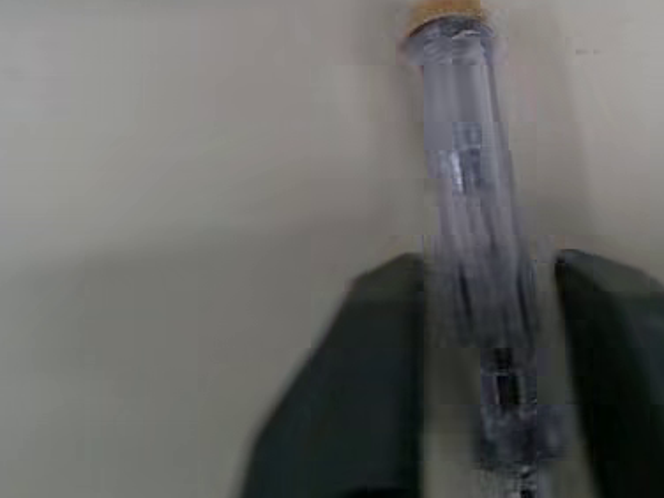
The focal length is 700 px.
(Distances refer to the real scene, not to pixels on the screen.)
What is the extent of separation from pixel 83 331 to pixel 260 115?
0.04 m

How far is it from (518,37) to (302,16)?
0.118 ft

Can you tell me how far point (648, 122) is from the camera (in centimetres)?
10.8

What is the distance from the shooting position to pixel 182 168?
10.9cm

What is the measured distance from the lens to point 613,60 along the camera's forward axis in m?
0.11

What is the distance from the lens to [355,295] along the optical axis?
8.4 centimetres

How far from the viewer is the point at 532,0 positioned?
0.373 ft

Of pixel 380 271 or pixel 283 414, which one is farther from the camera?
pixel 380 271

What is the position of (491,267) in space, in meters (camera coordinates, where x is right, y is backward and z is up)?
(0.022, -0.095, -0.003)

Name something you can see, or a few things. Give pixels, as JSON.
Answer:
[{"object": "clear-handled screwdriver", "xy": [468, 154]}]

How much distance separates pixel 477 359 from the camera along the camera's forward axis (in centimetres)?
9.4

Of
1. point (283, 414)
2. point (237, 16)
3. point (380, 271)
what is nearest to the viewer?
point (283, 414)

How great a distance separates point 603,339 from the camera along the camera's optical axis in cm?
7.7

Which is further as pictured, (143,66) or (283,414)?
(143,66)

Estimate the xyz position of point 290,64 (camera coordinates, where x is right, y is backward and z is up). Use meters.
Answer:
(-0.007, -0.112, 0.030)

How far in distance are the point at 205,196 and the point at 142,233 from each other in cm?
1.1

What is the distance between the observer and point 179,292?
0.10 metres

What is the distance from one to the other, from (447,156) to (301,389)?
0.04m
